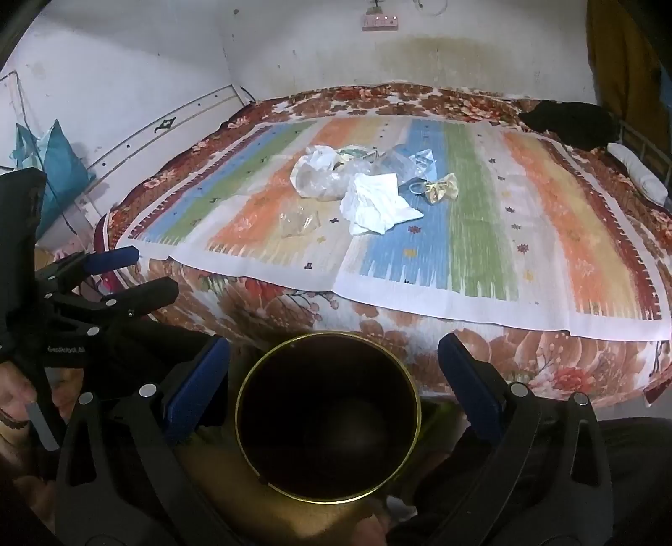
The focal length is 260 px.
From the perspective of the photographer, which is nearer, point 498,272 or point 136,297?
point 136,297

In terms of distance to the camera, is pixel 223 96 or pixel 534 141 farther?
pixel 223 96

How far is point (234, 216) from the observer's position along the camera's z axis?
0.526 meters

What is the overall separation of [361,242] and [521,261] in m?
0.258

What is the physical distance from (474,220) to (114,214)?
1.056 m

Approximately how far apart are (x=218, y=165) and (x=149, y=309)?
0.840 m

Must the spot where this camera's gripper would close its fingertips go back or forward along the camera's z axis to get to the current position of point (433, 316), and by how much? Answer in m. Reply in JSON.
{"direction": "forward", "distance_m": 0.174}

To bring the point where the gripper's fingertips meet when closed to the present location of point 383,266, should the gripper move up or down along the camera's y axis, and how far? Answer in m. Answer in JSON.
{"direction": "up", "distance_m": 0.036}

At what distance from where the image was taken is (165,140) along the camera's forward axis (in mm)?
949

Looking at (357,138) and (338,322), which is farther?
(357,138)

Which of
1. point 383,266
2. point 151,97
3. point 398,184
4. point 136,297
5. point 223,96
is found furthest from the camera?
point 223,96

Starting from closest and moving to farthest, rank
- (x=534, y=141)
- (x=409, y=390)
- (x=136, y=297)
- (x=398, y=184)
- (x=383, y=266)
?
(x=136, y=297), (x=409, y=390), (x=383, y=266), (x=398, y=184), (x=534, y=141)

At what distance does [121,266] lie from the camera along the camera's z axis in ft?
0.596

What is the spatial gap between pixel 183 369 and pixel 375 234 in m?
0.357

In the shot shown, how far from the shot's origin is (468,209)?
0.426 metres

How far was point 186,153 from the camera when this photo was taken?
3.195ft

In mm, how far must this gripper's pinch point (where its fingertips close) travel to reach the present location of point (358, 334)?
236

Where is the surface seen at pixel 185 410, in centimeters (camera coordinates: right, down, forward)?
(-4.8, 4.7, 6.4)

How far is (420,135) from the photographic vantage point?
71.0 centimetres

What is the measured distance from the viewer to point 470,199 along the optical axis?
44.9 centimetres

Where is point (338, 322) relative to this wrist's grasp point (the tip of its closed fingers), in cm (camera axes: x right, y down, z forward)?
(0.6, 4.3, 22.7)

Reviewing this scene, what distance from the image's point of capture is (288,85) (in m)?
1.237

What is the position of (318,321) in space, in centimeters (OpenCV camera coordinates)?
(-2.2, 7.9, 36.5)

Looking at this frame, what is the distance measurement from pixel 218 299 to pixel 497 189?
24.11 inches

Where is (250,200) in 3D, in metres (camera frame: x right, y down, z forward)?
(-0.190, -0.149, 0.561)

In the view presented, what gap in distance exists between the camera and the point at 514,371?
279 mm

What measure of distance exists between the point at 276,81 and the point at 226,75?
1.139 feet
